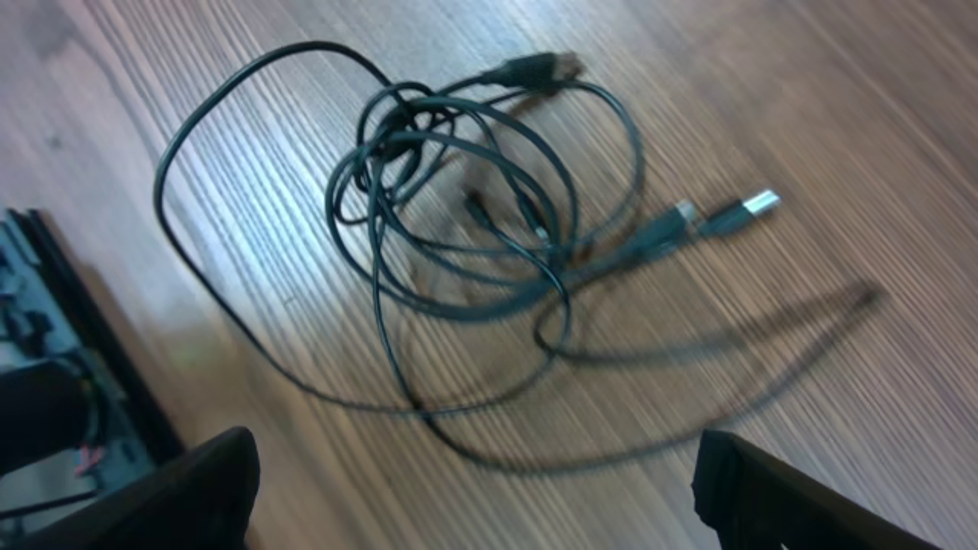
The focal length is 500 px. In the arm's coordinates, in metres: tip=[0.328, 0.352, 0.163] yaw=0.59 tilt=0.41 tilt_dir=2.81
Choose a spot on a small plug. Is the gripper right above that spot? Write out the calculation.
Small plug: pixel (735, 216)
Spot straight below the gripper: (570, 307)
Offset right in the picture ≈ 0.077 m
Offset up in the picture ≈ 0.048 m
Picture right, in the arm's axes = (cos(yaw), sin(yaw)) = (cos(0.59), sin(0.59)) = (0.831, 0.556)
Picture up, in the arm's axes = (-sin(yaw), cos(yaw)) = (-0.556, 0.831)
Move = offset right × picture right + offset up × picture up = 0.077 × (0.831, 0.556) + 0.048 × (-0.556, 0.831) = (0.037, 0.083) m
Goal = tip + move = (0.328, 0.352) + (0.037, 0.083) = (0.365, 0.435) m
Distance to move = √(0.037² + 0.083²) = 0.091 m
Lined up (within 0.02 m)? 0.091 ≥ 0.02, so no
